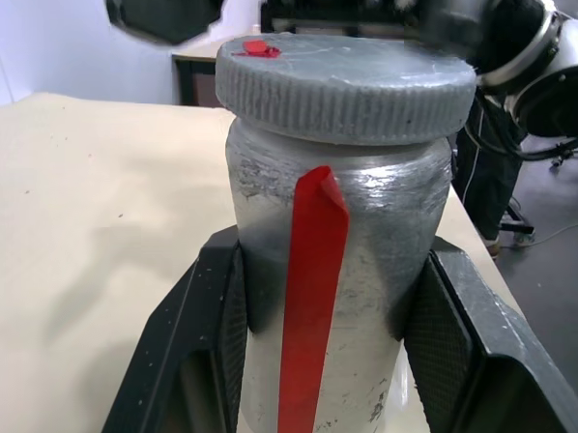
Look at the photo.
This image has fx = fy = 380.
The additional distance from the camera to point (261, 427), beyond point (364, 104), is 1.6 inches.
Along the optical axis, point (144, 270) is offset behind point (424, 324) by 8.5 inches.
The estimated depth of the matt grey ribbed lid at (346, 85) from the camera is 2.2 inches.
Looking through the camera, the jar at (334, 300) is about 2.7 inches away.
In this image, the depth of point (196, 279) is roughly 2.8 inches.
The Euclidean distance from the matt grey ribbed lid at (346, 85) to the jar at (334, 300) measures 1.5 inches.
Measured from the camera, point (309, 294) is 2.7 inches away.
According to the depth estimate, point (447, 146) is 2.7 inches from the camera.
